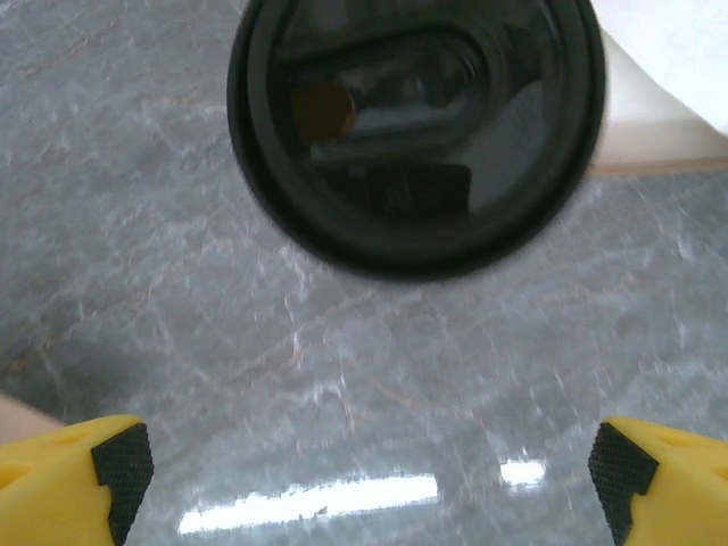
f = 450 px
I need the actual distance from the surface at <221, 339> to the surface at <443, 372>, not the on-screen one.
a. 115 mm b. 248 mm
a. 115 mm
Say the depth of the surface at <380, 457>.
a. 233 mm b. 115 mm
a. 233 mm
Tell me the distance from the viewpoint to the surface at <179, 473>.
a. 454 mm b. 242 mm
b. 242 mm
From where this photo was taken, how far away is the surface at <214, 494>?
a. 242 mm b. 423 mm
a. 242 mm
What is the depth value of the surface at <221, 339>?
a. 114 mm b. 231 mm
b. 231 mm
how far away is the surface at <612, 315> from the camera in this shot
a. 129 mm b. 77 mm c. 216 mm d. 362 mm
c. 216 mm
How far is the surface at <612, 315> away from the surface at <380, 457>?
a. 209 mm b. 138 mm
b. 138 mm
